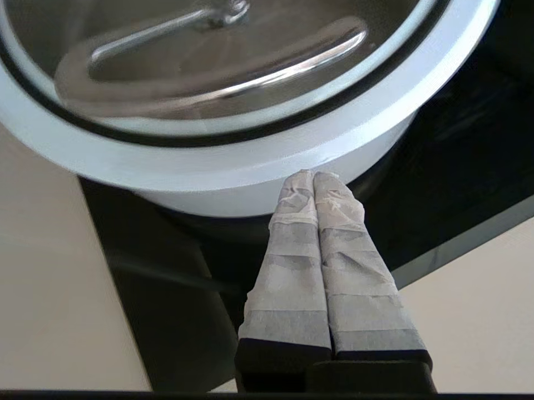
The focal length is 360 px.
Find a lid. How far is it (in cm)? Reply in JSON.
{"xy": [211, 84], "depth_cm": 12.8}
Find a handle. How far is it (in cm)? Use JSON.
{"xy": [152, 98], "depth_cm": 12.7}
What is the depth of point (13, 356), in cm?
27.6
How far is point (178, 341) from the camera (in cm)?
27.0
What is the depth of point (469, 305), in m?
0.26
